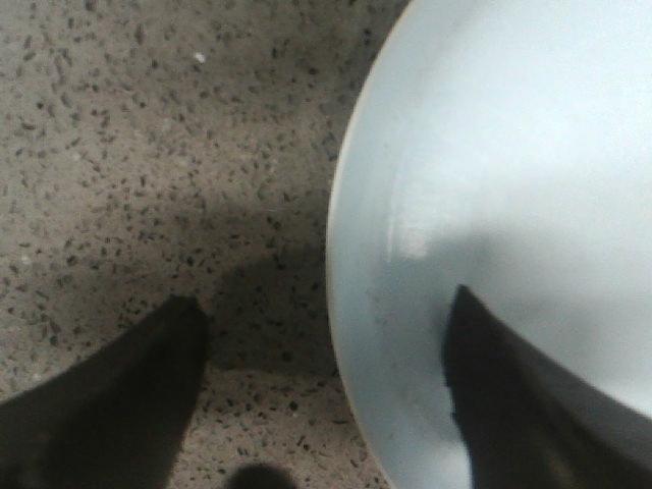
camera-nearest of the point at [173, 118] and the point at [28, 393] ... point at [28, 393]
greater camera distance (the point at [55, 472], the point at [116, 213]) ... point at [116, 213]
distance camera to the plate @ [509, 183] (centimeters) ... 12.2
camera-to-point at [431, 335] distance (centimeters) ... 12.3
